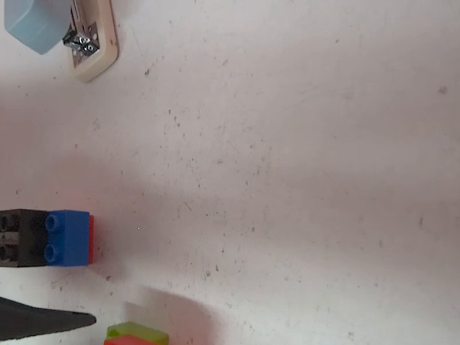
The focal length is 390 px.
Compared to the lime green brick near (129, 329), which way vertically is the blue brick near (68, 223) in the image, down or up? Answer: Up
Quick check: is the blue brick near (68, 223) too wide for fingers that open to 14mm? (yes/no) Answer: Yes
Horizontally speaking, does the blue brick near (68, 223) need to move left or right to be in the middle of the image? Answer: Right
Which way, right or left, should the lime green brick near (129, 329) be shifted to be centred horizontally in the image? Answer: Right
